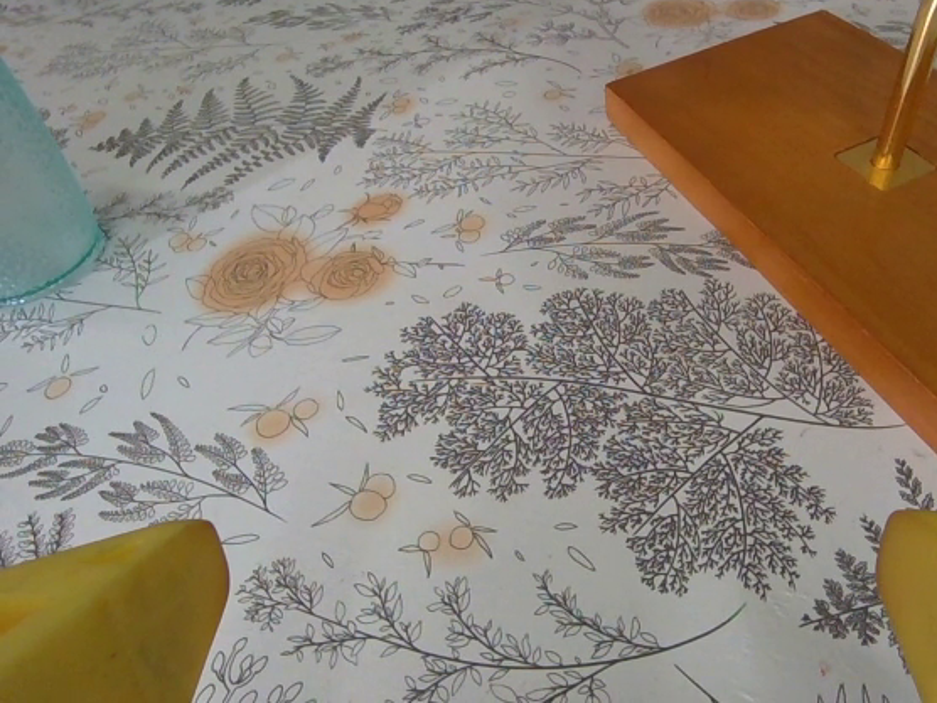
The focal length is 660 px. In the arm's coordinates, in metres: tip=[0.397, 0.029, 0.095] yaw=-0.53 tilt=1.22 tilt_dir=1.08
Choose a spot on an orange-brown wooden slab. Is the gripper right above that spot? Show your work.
Orange-brown wooden slab: at (877, 214)
Going straight down, the gripper lands at: (589, 697)
Gap right in the picture ~ 0.108 m
Gap up in the picture ~ 0.135 m
Picture right, in the arm's axes = (cos(yaw), sin(yaw)) = (cos(-0.53), sin(-0.53)) = (0.863, -0.506)
Picture up, in the arm's axes = (-sin(yaw), cos(yaw)) = (0.506, 0.863)
Move = gap right * picture right + gap up * picture up = 0.108 * (0.863, -0.506) + 0.135 * (0.506, 0.863) = (0.162, 0.062) m
Goal = tip + move = (0.397, 0.029) + (0.162, 0.062) = (0.559, 0.091) m
Distance to move = sqrt(0.162**2 + 0.062**2) = 0.173 m
Lined up (within 0.02 m)? 0.173 >= 0.02, so no
